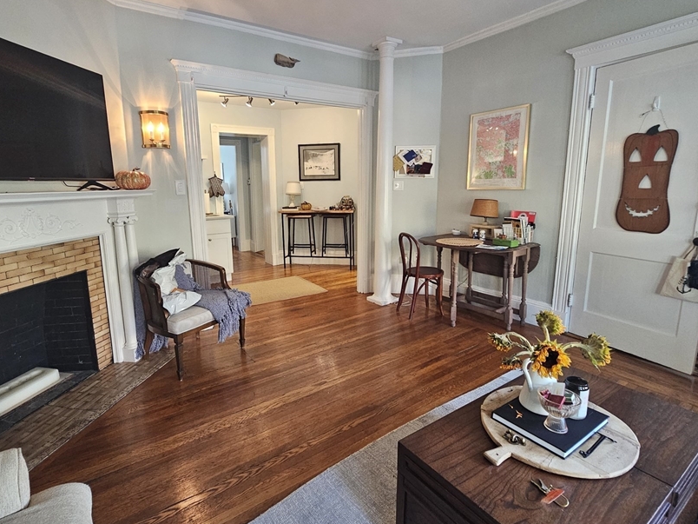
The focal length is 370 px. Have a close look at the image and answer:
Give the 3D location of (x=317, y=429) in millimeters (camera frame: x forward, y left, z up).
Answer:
(2045, 186, -927)

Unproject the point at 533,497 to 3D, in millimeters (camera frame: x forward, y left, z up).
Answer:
(1092, -510, -660)

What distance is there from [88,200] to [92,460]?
5.11ft

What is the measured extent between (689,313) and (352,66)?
3.61m

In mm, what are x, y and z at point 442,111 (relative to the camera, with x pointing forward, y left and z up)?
(4112, -992, 1640)

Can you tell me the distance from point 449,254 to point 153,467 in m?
3.46

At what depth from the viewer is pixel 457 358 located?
2.90m

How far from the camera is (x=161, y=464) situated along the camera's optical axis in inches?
68.9

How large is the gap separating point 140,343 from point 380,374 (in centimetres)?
189

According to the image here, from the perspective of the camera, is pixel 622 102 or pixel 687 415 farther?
pixel 622 102

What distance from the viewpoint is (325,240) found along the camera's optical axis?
6234 millimetres

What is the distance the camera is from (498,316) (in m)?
3.71

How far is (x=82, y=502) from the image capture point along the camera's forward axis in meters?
1.02

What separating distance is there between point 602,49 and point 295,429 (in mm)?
3441

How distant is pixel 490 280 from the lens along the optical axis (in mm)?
3997

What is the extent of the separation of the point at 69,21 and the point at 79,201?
1.19m

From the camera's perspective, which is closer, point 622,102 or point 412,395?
point 412,395

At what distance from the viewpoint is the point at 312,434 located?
78.8 inches

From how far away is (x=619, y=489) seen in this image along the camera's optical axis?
1132mm

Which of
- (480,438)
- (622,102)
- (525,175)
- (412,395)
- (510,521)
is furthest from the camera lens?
(525,175)

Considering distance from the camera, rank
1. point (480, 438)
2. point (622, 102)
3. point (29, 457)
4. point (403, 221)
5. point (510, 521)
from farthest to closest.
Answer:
point (403, 221) > point (622, 102) > point (29, 457) > point (480, 438) > point (510, 521)

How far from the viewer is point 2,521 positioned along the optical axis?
907 millimetres

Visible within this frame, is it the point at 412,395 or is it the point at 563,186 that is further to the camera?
the point at 563,186
